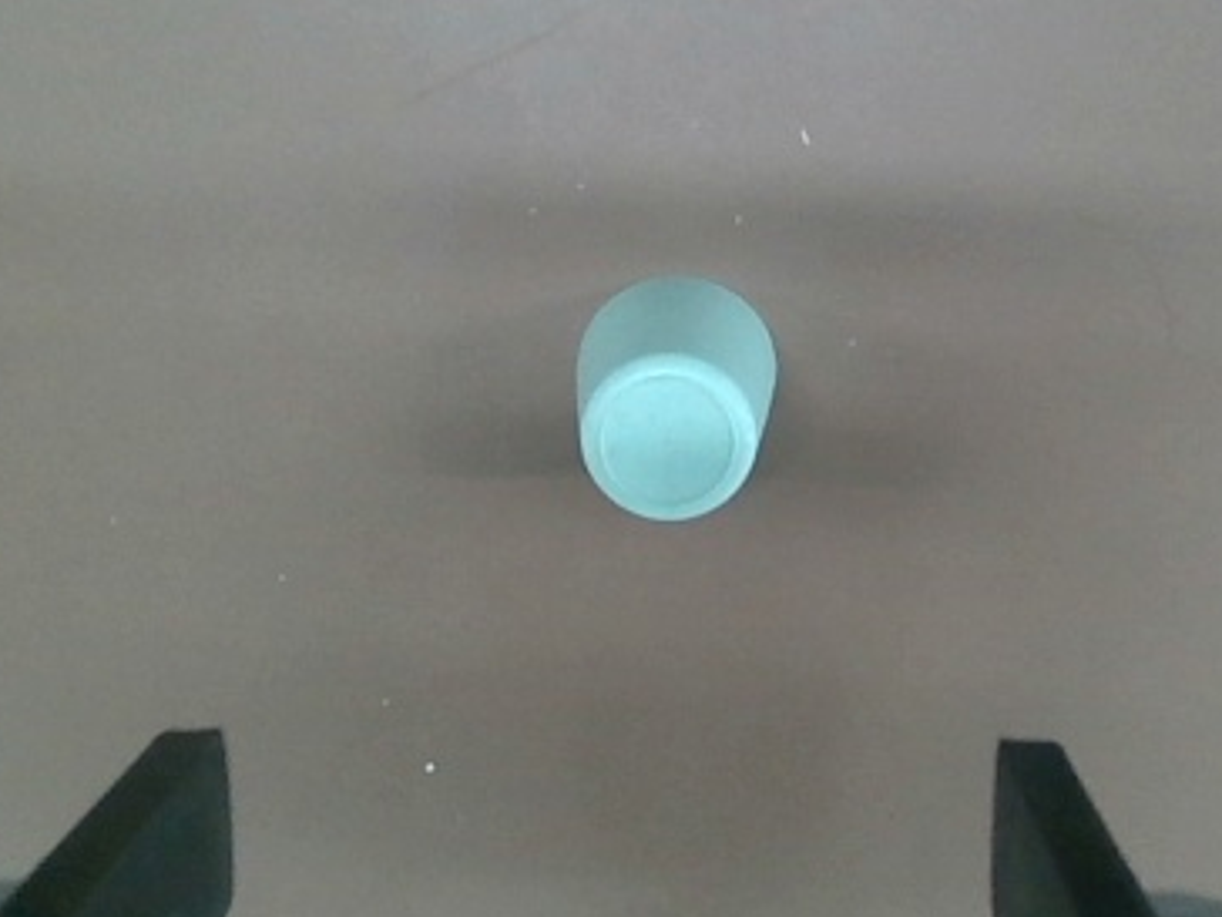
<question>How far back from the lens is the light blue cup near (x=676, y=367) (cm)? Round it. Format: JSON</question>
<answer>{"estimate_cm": 41}</answer>
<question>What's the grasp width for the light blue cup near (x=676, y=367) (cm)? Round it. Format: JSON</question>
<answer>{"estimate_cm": 7}</answer>
